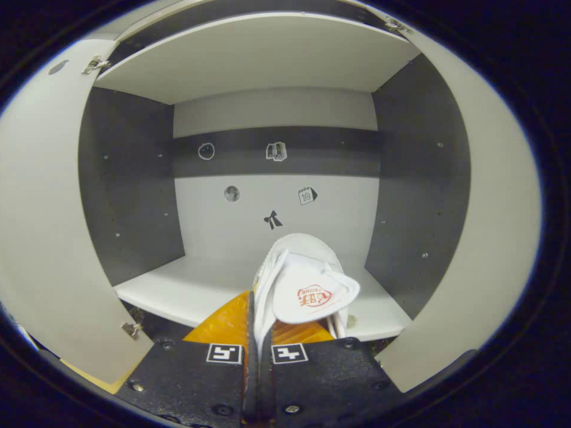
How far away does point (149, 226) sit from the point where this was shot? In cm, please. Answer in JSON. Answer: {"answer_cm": 33.4}
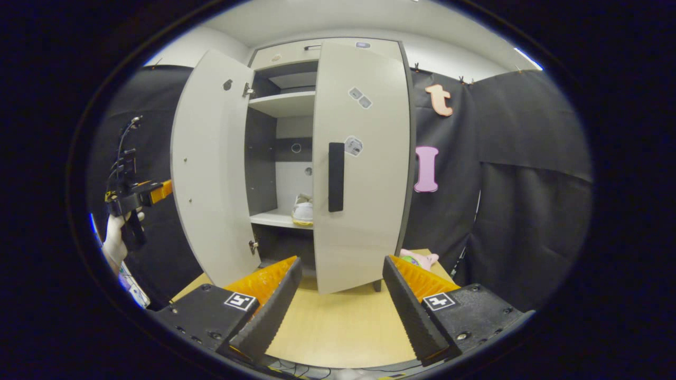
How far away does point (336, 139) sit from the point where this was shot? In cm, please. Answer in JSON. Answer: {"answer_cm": 35.6}
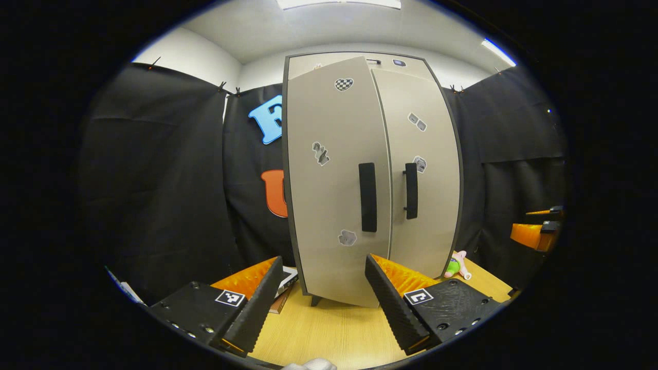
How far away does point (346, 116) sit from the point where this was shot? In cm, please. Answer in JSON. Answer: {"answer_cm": 31.4}
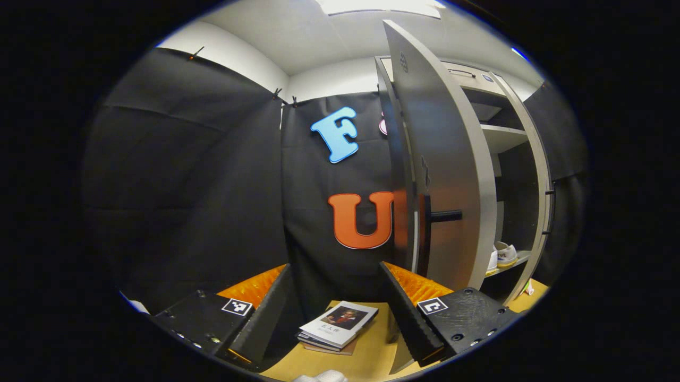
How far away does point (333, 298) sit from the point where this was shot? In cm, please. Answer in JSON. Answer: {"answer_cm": 78.0}
